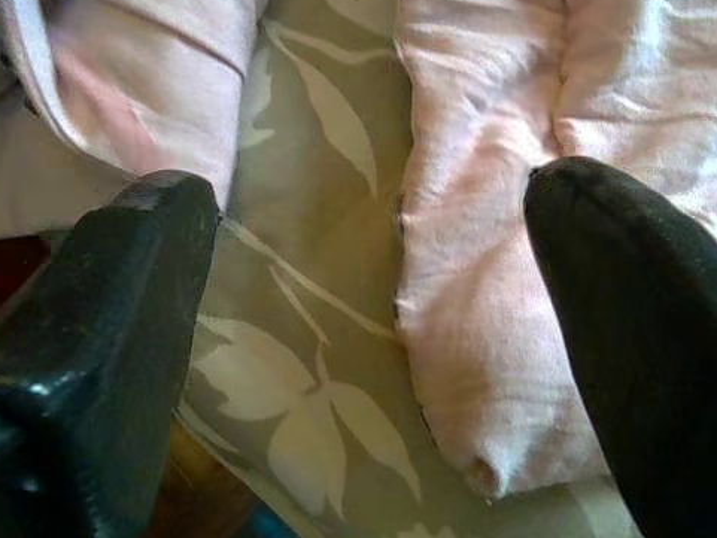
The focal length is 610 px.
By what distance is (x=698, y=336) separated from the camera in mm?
61

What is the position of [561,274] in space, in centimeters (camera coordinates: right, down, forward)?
(3.2, 0.1, 9.4)

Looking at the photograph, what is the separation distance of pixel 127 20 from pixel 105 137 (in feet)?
0.111

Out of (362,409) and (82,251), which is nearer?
(82,251)

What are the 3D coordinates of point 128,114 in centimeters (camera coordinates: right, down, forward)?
(-6.4, -4.3, 16.2)

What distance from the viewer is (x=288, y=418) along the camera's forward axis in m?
0.186

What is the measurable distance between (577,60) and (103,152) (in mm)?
134

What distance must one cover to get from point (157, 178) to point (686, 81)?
14.4cm

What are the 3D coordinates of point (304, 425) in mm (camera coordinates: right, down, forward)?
(-17, 48, 184)

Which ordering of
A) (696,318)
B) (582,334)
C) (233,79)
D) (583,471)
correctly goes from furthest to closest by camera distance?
(233,79), (583,471), (582,334), (696,318)

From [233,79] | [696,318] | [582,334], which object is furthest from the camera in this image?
[233,79]

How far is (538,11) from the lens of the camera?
0.160 m

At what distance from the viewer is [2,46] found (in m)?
0.168

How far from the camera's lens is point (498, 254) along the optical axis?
14.9 cm

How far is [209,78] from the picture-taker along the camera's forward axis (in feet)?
0.543

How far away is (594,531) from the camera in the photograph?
0.159 m

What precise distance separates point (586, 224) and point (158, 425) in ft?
0.207

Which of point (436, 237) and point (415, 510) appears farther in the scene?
point (415, 510)

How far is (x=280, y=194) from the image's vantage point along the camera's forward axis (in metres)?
0.176

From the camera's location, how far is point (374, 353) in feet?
0.555

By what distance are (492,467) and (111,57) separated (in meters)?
0.145

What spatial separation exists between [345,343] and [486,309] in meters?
0.046

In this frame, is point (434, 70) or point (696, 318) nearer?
point (696, 318)
